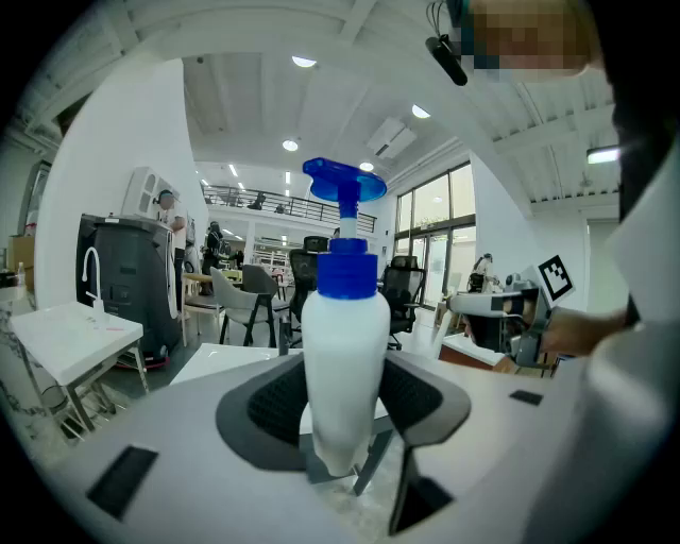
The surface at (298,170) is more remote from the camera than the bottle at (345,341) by 5.76 meters.
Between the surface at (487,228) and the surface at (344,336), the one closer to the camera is the surface at (344,336).
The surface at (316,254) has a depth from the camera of 1.37 meters.
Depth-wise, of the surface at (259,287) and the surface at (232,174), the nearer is the surface at (259,287).
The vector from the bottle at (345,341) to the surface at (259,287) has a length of 1.49 meters.
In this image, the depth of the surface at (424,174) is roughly 4.64 meters.
